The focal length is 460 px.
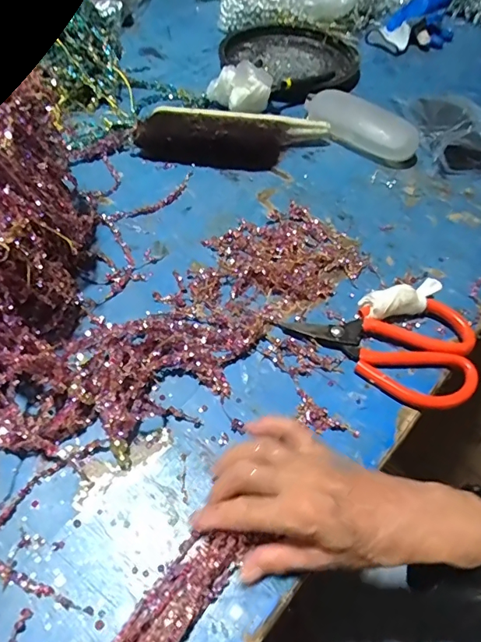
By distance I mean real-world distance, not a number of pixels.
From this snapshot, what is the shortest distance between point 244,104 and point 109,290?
33.4 centimetres

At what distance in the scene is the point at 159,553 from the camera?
0.321 meters

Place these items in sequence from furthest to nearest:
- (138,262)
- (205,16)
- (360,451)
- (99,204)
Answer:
(205,16) → (99,204) → (138,262) → (360,451)

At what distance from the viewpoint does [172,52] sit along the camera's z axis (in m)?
0.775

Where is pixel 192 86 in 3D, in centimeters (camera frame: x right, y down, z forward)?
(-7.4, -36.4, 71.1)

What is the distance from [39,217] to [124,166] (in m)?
0.228

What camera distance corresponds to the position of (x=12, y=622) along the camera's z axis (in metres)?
0.293

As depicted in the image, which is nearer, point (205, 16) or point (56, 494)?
point (56, 494)

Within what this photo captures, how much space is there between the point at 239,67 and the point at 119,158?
0.205 meters

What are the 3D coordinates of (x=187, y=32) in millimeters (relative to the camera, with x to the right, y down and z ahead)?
(-94, -517, 822)

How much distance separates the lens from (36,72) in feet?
1.959

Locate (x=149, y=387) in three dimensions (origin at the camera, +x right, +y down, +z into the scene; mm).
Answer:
(-79, 57, 394)

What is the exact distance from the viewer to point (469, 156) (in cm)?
59.2

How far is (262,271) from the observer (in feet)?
1.493

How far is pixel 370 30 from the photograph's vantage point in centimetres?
87.4

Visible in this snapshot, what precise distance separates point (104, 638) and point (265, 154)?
52.1cm

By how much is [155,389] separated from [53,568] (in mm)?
147

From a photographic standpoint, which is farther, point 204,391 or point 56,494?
point 204,391

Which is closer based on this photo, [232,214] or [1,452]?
[1,452]

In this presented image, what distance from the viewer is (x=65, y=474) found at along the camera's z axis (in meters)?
0.349

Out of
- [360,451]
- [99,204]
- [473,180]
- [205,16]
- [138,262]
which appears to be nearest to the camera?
[360,451]

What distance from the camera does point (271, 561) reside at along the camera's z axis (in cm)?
30.2

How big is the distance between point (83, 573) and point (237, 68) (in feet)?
1.982
